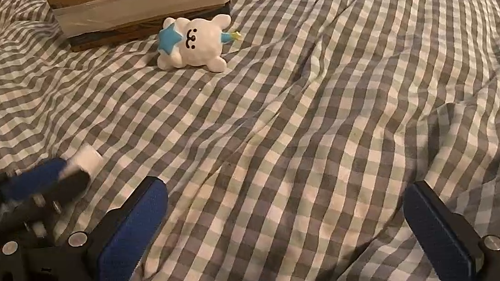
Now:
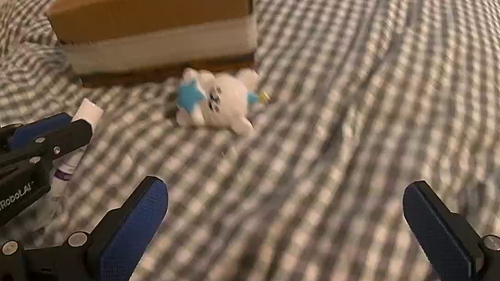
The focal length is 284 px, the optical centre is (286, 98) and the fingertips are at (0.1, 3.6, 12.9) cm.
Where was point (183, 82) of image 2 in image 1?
[163, 28]
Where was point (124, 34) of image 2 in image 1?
out of view
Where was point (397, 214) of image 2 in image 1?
[365, 131]
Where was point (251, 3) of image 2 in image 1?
out of view
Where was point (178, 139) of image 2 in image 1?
[159, 79]
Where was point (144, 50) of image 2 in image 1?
[129, 6]
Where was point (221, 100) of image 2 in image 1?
[197, 38]
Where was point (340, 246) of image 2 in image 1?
[310, 160]
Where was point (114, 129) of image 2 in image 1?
[100, 77]
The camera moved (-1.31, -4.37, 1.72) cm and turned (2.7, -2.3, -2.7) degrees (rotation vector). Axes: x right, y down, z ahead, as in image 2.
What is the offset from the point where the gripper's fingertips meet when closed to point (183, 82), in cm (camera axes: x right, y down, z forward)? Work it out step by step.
In image 1: (163, 28)
Lens distortion: too large to triangulate
Estimated depth ≈ 22.4 cm
Right of the camera ≈ -8.5 cm
Down from the camera ≈ -1.3 cm
From the fingertips = (right, down, depth) − fingertips = (-8.5, -1.3, 22.4) − (0.1, 3.6, 12.9) = (-8.6, -4.9, 9.5) cm
Between the fingers? no
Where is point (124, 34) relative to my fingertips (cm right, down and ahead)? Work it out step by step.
In image 1: out of view, so can't triangulate
Estimated depth ≈ 22.3 cm
Right of the camera ≈ -14.7 cm
Down from the camera ≈ -5.8 cm
From the fingertips = (right, down, depth) − fingertips = (-14.7, -5.8, 22.3) − (0.1, 3.6, 12.9) = (-14.8, -9.4, 9.4) cm
Between the fingers? no
